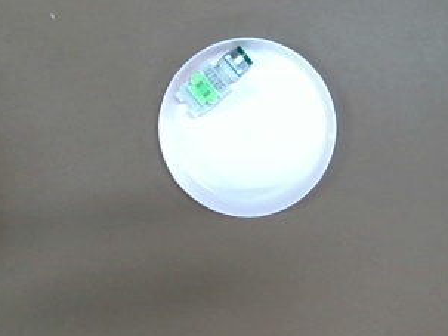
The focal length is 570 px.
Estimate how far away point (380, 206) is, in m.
0.620
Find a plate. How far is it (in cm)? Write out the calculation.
Pixel: (246, 159)
Opposite edges: (246, 39), (246, 216)
Span in the image = 216 - 39 = 177 px
True span: about 18.4 cm
Depth = focal length * true span / span in the image = 570 * 18.4 / 177 = 59.3 cm
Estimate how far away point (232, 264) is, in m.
0.638
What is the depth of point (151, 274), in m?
0.644
